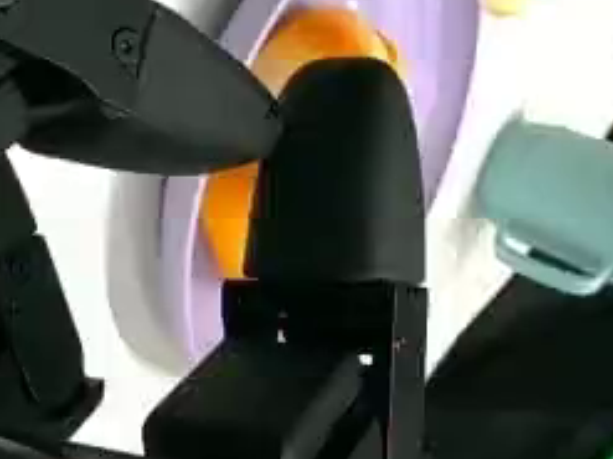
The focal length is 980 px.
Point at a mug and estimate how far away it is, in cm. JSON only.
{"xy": [572, 199], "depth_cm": 54.9}
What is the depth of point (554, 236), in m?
0.56
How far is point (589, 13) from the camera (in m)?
0.62
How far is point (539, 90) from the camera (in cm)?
60.4
